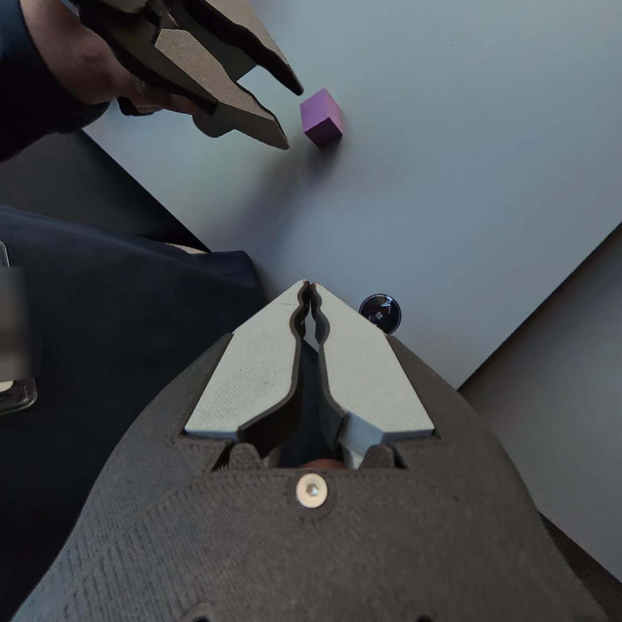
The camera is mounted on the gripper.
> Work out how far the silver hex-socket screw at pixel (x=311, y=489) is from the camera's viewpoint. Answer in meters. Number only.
0.052
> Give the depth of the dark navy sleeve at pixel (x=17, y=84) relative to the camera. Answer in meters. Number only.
0.189
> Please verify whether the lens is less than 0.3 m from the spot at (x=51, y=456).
Yes
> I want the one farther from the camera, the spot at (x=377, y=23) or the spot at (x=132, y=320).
spot at (x=377, y=23)
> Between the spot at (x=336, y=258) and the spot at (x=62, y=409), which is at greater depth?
spot at (x=336, y=258)
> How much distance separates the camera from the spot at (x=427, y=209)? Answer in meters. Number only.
0.193
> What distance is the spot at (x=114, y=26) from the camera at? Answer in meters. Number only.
0.141
